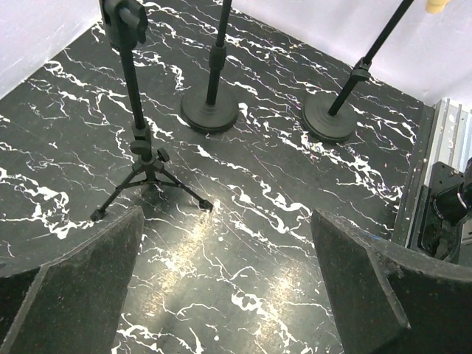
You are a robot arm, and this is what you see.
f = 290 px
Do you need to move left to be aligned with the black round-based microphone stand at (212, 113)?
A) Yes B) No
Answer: A
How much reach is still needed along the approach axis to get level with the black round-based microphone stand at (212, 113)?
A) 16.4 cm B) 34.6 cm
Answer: B
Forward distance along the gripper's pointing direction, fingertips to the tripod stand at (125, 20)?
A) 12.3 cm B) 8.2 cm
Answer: A
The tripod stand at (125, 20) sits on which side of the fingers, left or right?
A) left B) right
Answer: A
